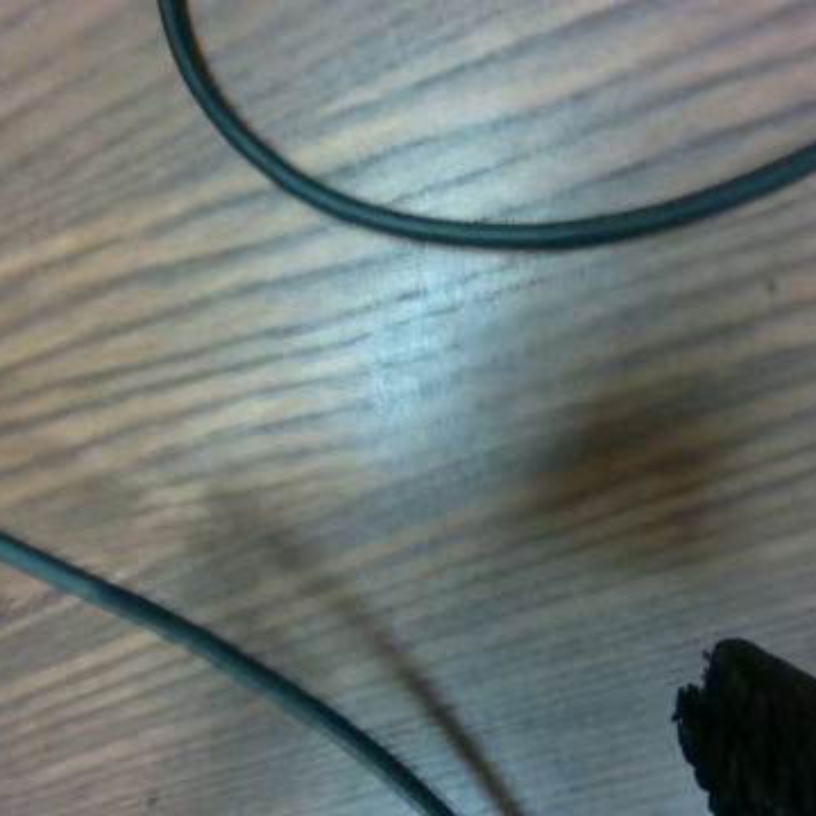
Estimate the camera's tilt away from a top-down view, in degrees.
9
